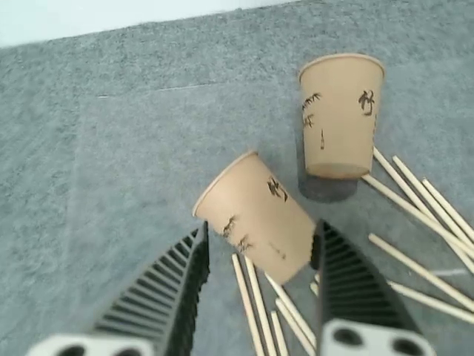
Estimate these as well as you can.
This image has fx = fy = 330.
the tan paper cup measured length	8.7 cm
the tan paper cup - width	5.5 cm
range to the tan paper cup	23.0 cm
